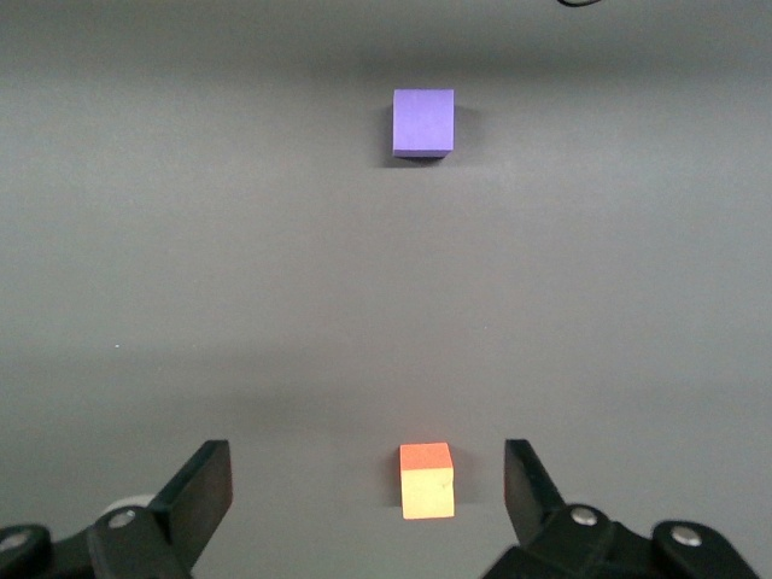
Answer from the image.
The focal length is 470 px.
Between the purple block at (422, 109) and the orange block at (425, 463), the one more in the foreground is the purple block.
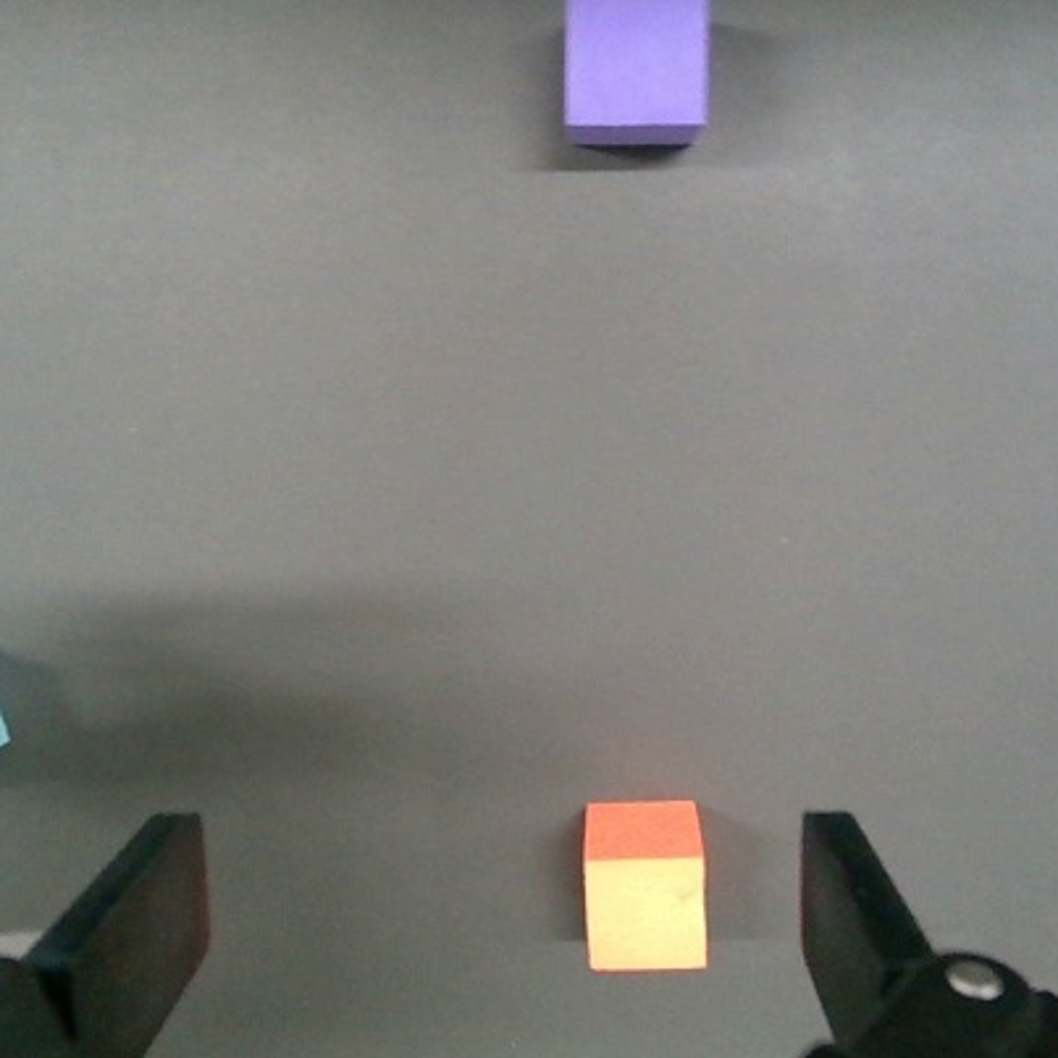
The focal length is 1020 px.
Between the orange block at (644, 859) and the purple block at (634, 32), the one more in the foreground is the purple block.
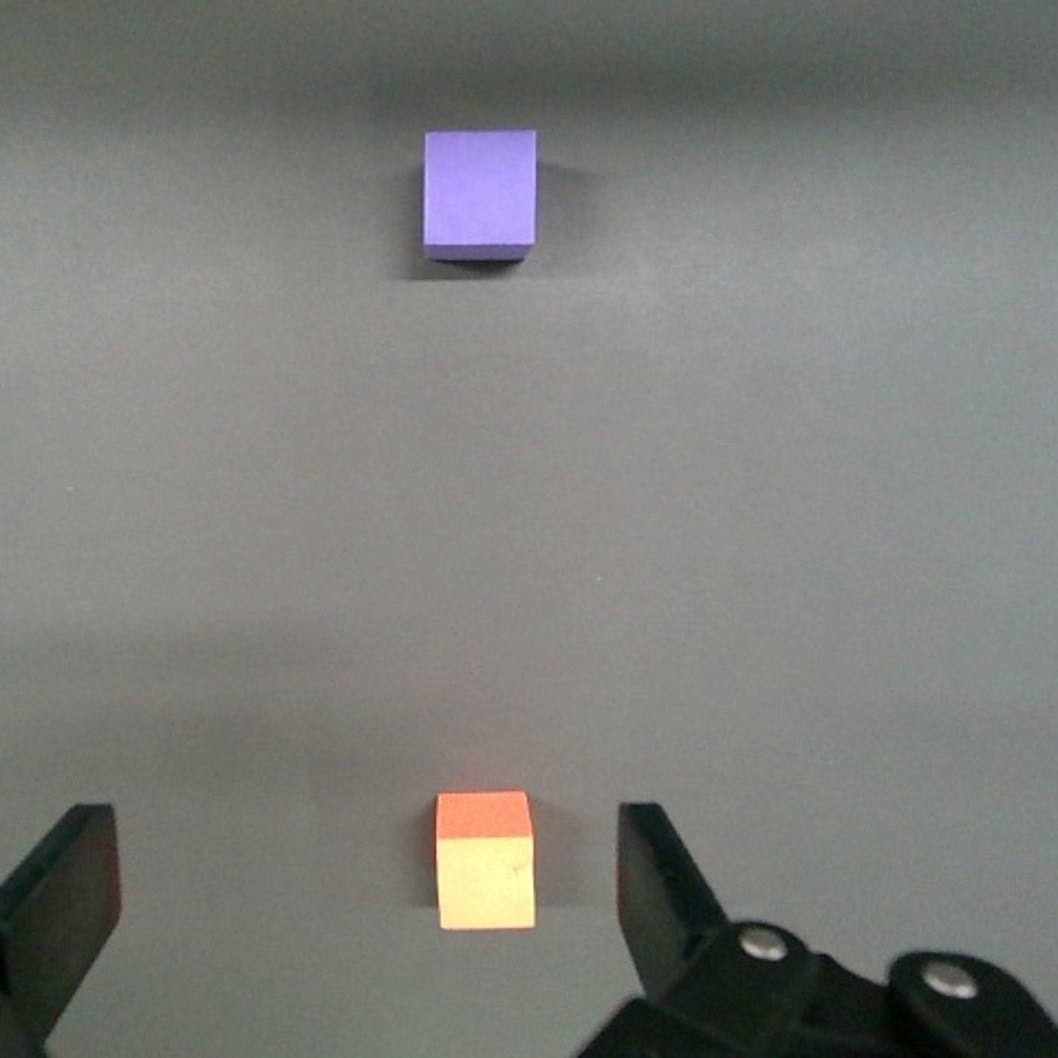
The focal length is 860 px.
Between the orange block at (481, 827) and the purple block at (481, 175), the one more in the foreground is the purple block.
